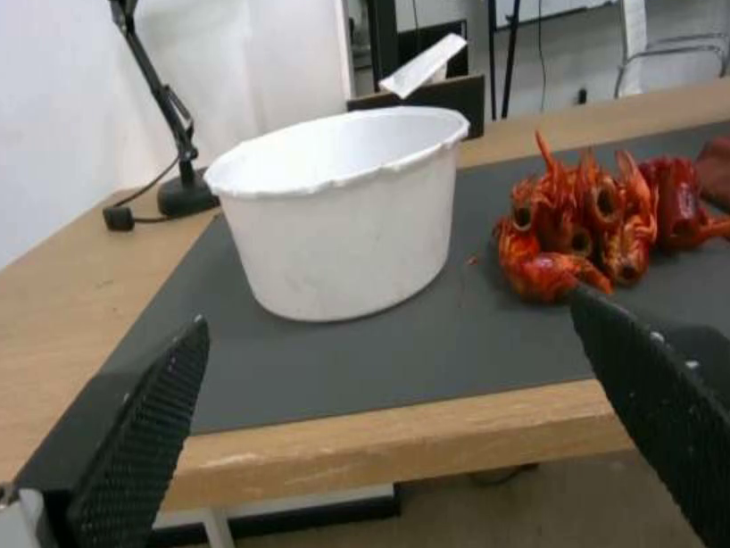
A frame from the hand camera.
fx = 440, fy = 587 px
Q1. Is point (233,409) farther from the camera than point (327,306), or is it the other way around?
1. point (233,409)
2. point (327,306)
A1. 2

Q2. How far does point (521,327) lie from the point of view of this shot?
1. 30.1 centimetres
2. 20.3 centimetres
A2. 1

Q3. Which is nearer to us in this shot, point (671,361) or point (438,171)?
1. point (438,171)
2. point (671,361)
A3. 2

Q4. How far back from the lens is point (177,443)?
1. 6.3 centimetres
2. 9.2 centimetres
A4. 2

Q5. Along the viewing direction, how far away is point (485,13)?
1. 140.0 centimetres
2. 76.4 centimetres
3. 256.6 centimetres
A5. 3

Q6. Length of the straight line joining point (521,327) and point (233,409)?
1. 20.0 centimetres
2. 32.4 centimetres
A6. 1

